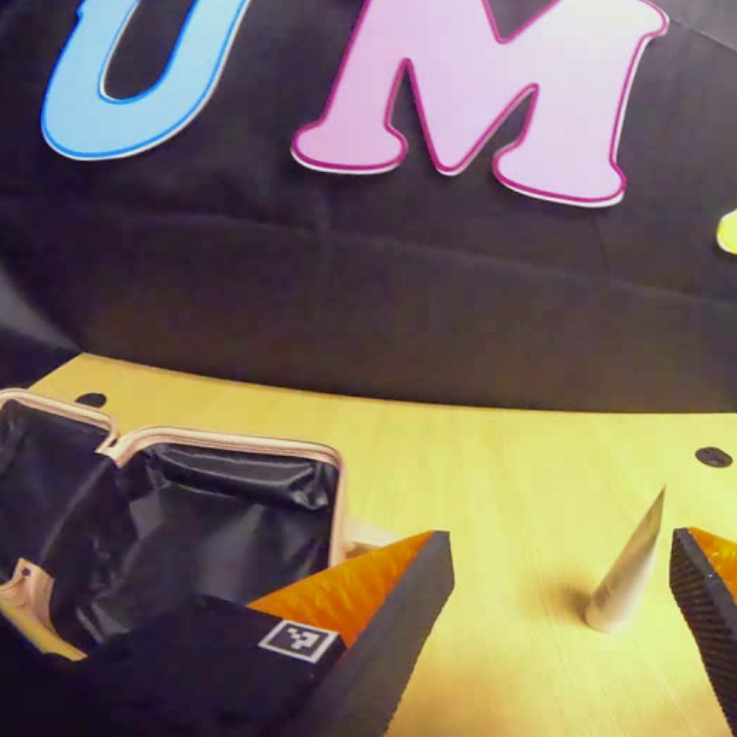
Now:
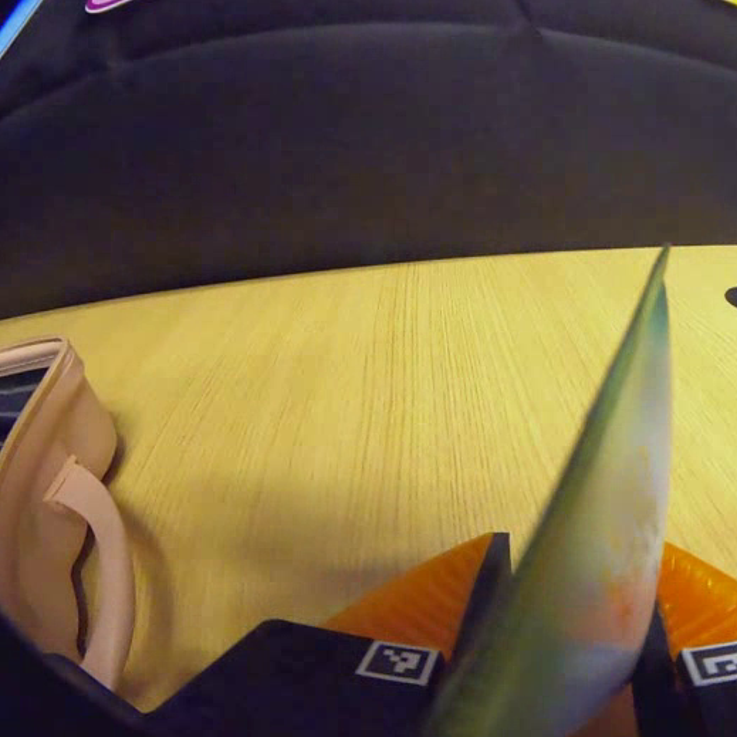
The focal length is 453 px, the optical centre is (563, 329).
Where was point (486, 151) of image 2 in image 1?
[562, 350]
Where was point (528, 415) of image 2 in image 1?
[583, 515]
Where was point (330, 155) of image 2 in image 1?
[465, 339]
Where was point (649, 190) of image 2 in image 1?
[657, 378]
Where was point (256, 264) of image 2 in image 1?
[390, 394]
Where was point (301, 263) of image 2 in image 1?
[423, 399]
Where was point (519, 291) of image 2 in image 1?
[569, 440]
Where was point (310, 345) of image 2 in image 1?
[446, 461]
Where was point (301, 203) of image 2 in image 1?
[437, 363]
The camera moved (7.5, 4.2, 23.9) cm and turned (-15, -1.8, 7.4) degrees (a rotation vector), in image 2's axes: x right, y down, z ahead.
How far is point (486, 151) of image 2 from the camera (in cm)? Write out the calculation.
Same point in image 1: (562, 350)
Lens distortion: too large to triangulate
Estimated depth ~ 34.4 cm
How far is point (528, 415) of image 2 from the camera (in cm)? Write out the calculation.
Same point in image 1: (583, 515)
Lens distortion: too large to triangulate
Estimated depth ~ 24.5 cm
